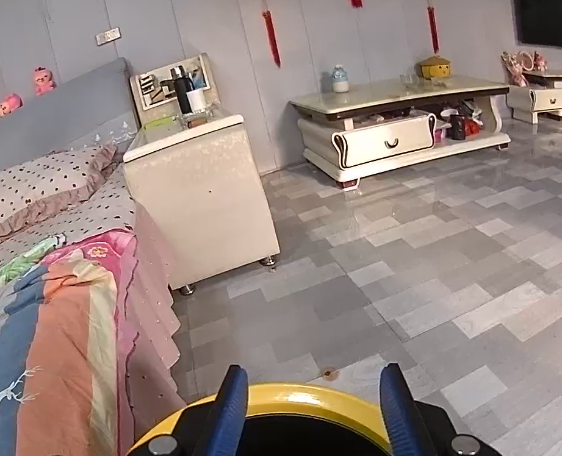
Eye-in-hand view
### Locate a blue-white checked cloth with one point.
I can't see the blue-white checked cloth here.

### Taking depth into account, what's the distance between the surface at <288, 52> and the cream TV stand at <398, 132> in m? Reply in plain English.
Approximately 0.93 m.

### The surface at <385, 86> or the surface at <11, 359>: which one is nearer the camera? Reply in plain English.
The surface at <11, 359> sits closer.

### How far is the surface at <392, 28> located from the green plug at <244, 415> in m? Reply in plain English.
There isn't a green plug in this view.

